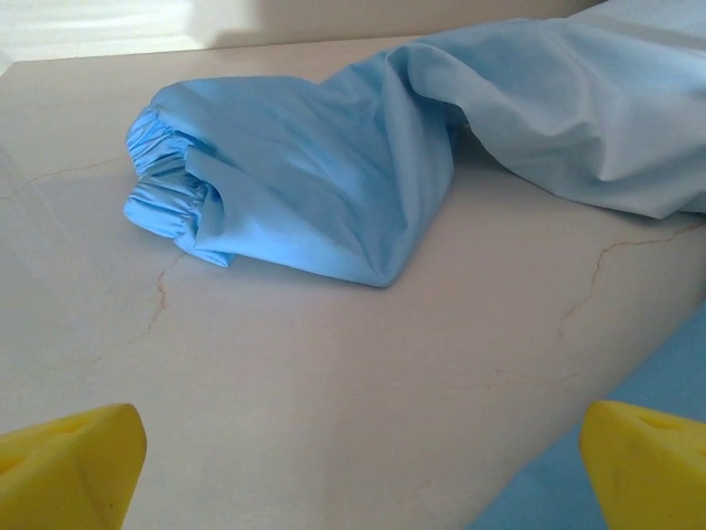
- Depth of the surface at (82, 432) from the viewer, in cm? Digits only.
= 7.9
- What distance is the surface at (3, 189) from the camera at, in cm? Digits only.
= 26.5
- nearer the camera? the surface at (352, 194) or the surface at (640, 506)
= surface at (640, 506)
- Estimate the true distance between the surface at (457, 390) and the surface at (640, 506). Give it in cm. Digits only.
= 9.5
